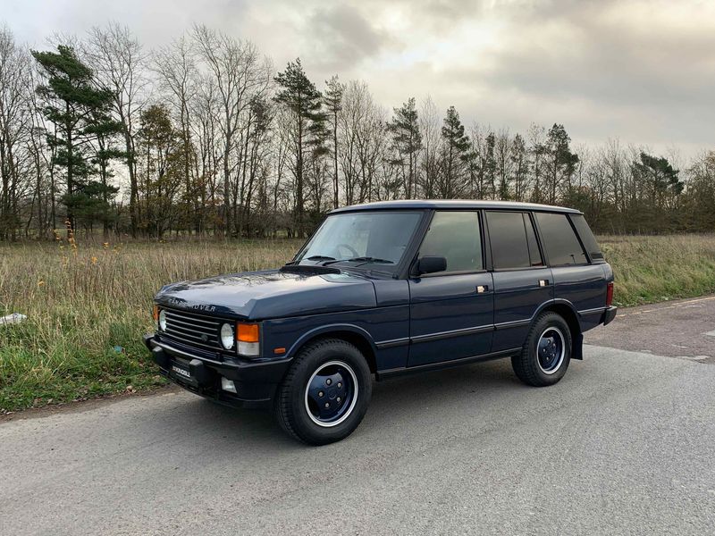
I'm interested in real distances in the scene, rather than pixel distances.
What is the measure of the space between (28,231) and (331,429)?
33663mm

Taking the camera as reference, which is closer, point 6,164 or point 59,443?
point 59,443

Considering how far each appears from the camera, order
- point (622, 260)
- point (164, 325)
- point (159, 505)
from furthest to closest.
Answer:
point (622, 260)
point (164, 325)
point (159, 505)

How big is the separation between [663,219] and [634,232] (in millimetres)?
32850

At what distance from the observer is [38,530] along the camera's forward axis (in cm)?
276

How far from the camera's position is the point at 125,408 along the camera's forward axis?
187 inches

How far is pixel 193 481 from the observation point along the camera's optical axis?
329cm

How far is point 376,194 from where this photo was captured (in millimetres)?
47339

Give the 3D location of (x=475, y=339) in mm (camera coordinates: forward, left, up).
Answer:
(4648, -1106, -667)

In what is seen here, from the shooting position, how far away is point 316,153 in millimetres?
46042

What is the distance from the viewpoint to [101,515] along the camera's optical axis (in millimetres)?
2902

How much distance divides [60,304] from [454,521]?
6600 mm

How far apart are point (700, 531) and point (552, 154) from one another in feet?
194

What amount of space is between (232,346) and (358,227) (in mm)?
1813

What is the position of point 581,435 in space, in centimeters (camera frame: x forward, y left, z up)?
(391, -178, -133)

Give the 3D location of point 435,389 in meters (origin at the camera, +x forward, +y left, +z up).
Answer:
(5.22, -0.83, -1.28)

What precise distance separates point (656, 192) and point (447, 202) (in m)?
60.2

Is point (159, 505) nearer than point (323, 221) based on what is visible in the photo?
Yes

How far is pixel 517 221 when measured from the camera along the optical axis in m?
5.25

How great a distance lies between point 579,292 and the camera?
5.56 metres

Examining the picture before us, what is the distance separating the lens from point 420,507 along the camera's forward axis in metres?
2.89

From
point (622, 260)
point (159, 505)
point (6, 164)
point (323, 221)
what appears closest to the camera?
point (159, 505)
